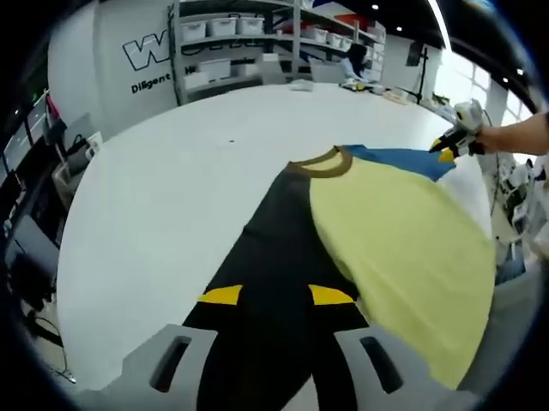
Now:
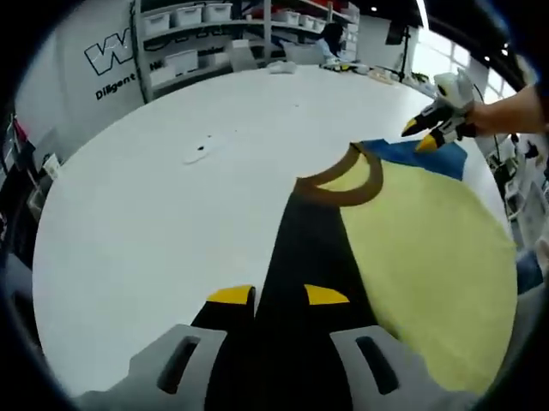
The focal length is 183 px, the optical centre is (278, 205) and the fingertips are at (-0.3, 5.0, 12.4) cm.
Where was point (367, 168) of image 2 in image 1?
[340, 159]
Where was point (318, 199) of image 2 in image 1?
[298, 173]
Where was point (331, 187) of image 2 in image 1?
[311, 167]
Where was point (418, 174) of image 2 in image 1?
[387, 169]
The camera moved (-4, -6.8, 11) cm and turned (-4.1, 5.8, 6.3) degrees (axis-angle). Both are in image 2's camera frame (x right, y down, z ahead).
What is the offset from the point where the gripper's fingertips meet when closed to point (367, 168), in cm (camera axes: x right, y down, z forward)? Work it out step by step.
Match in image 1: (340, 159)
Lens distortion: too large to triangulate
Estimated depth ≈ 20.8 cm
Right of the camera ≈ 11.3 cm
Down from the camera ≈ -4.7 cm
Offset = (right, down, depth) − fingertips = (11.3, -4.7, 20.8) − (-0.3, 5.0, 12.4) = (11.6, -9.7, 8.4) cm
Between the fingers? no
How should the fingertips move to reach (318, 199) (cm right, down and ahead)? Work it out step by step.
Match in image 1: (298, 173)
Lens distortion: small
Without the rotation = (298, 173) rotated by (4.1, -5.8, -6.3) degrees = (275, 159)
Parallax in x = 275 − 318 = -43 px
Pixels from centre = 275 − 278 = -3 px
Depth = (focal length × move right − pixels from centre × move ahead) / parallax = (183 × (-4) − (-3) × 11) / (-43) = (-732 − (-33)) / (-43) = -699 / (-43) = 16.3 cm
Right of the camera = (x − centre x) × depth / focal length = (318 − 278) × 16.3 / 183 = 3.6 cm
Down from the camera = (y − centre y) × depth / focal length = (199 − 205) × 16.3 / 183 = -0.5 cm
Offset = (right, down, depth) − fingertips = (3.6, -0.5, 16.3) − (-0.3, 5.0, 12.4) = (3.9, -5.5, 3.9) cm
Between the fingers? no
